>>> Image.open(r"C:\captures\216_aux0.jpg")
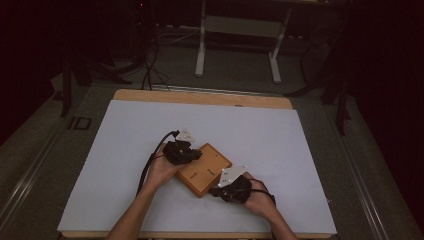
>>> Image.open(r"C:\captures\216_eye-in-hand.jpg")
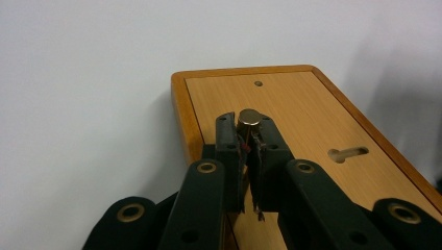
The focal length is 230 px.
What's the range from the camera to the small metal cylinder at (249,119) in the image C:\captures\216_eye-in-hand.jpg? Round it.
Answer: 10 centimetres
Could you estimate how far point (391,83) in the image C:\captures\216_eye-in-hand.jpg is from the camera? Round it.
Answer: 22 centimetres
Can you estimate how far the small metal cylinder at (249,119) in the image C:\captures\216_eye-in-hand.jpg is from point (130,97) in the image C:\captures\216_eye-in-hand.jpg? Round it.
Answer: 12 centimetres
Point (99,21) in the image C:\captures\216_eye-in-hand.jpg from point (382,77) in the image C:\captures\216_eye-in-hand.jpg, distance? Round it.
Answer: 28 centimetres
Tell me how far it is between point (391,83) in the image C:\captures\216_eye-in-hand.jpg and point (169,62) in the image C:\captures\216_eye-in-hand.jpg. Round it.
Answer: 21 centimetres
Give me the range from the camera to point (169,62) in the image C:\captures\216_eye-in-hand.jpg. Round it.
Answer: 20 centimetres
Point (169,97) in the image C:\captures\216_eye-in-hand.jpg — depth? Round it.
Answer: 18 centimetres
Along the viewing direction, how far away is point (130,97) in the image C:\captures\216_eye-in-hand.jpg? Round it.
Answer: 18 centimetres
